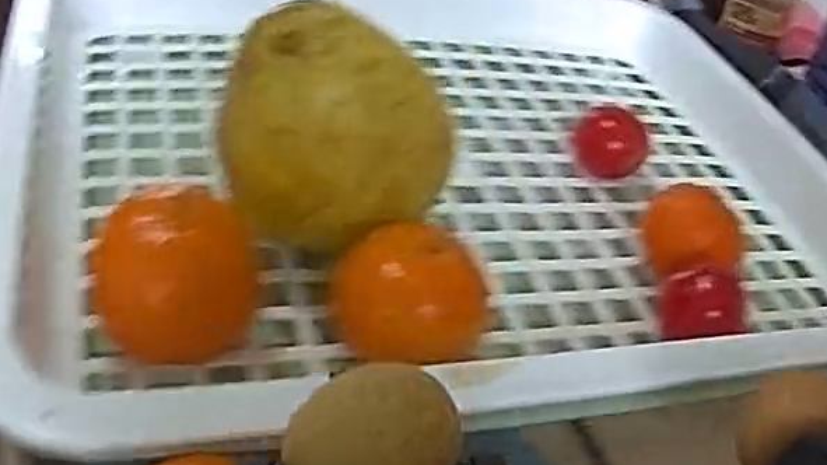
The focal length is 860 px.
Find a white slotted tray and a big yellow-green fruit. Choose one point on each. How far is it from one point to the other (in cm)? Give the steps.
White slotted tray: at (118, 51), depth ~ 33.8 cm
Big yellow-green fruit: at (336, 139), depth ~ 21.9 cm
Gap across the image ~ 11.0 cm
Depth gap = 33.8 - 21.9 = 11.9 cm
Total distance = sqrt(gap across the image**2 + depth gap**2) = sqrt(11.0**2 + 11.9**2) = 16.2 cm
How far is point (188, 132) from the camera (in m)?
0.301
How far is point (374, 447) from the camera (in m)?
0.115
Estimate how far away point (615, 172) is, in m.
0.318
